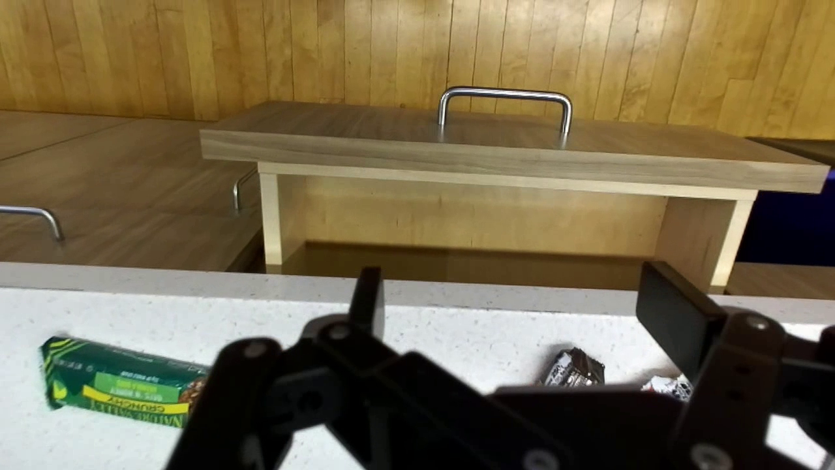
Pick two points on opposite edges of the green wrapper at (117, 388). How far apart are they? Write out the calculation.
Real size ≈ 4.3 cm
Edges: (113, 415), (125, 349)
Size in pixels = sqrt((125 - 113)^2 + (415 - 349)^2) = 67 px
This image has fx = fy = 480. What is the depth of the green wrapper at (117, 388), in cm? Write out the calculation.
Depth = focal length * real size / size in pixels = 480 * 4.3 / 67 = 30.8 cm
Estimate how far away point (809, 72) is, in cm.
108.2
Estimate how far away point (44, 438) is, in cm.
35.1
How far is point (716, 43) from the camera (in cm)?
105.6
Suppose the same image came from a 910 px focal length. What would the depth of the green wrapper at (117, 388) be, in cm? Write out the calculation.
Depth = focal length * real size / size in pixels = 910 * 4.3 / 67 = 58.4 cm
